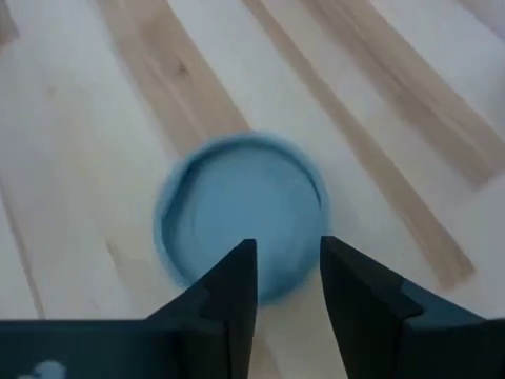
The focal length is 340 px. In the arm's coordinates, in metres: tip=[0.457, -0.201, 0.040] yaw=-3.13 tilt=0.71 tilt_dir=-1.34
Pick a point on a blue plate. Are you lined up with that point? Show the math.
Blue plate: pixel (239, 219)
Spot straight below the gripper: (291, 258)
Error right in the image ≈ -0.019 m
Error up in the image ≈ 0.015 m
Image right, in the arm's axes = (cos(yaw), sin(yaw)) = (cos(-3.13), sin(-3.13)) = (-1.000, -0.012)
Image up, in the arm's axes = (-sin(yaw), cos(yaw)) = (0.012, -1.000)
Move = error right × image right + error up × image up = -0.019 × (-1.000, -0.012) + 0.015 × (0.012, -1.000) = (0.019, -0.015) m
New position = tip + move = (0.457, -0.201) + (0.019, -0.015) = (0.476, -0.216) m
Length of the move = √(0.019² + (-0.015)²) = 0.024 m
Lined up (within 0.02 m)? 0.024 ≥ 0.02, so no
